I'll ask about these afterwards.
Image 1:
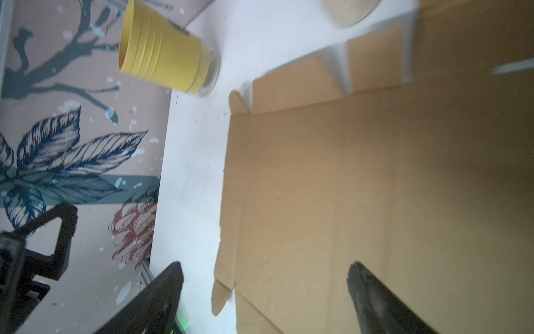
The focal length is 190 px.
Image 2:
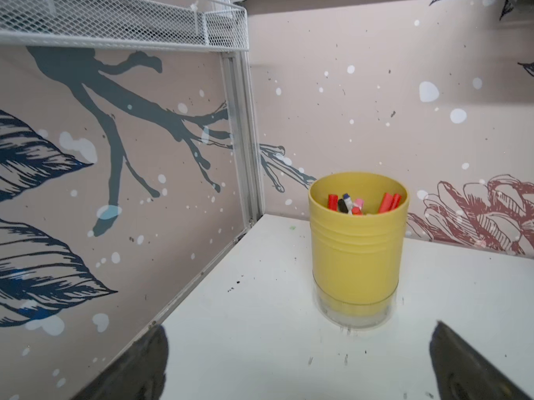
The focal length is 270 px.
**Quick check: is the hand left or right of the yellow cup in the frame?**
left

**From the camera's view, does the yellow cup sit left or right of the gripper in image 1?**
left

